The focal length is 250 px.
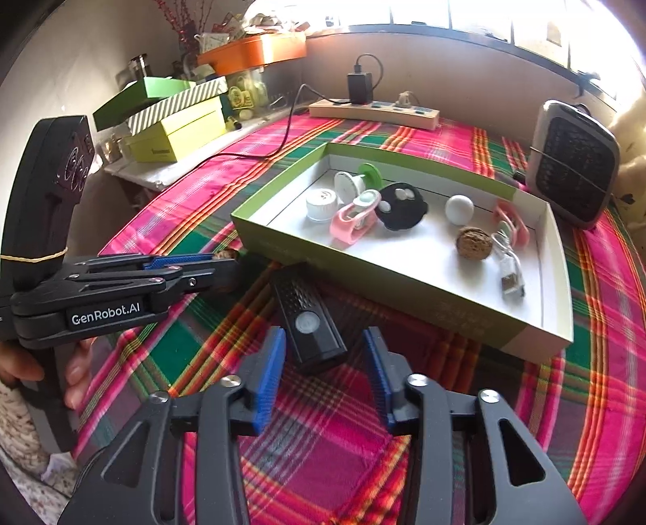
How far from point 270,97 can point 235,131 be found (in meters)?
0.137

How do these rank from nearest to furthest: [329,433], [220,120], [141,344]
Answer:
[329,433]
[141,344]
[220,120]

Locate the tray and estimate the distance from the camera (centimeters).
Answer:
(444, 311), 11.9 centimeters

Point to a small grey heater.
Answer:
(573, 161)

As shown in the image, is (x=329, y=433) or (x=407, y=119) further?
(x=407, y=119)

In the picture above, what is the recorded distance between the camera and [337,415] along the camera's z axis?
11.3 centimetres

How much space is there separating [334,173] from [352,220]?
0.112 m

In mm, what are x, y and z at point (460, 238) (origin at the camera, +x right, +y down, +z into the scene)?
(98, -23, 155)

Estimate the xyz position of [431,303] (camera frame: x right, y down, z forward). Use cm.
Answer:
(5.8, 1.7, 12.1)

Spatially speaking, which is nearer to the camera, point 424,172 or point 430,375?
point 430,375

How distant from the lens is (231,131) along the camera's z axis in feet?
1.500

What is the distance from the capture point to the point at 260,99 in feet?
1.558

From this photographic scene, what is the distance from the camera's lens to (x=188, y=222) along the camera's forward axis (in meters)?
0.242

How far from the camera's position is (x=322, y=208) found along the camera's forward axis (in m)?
0.192

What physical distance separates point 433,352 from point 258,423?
104 millimetres

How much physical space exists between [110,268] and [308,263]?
0.138m

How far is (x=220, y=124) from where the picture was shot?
17.27 inches

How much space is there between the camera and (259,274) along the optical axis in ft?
0.593

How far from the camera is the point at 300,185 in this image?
231mm
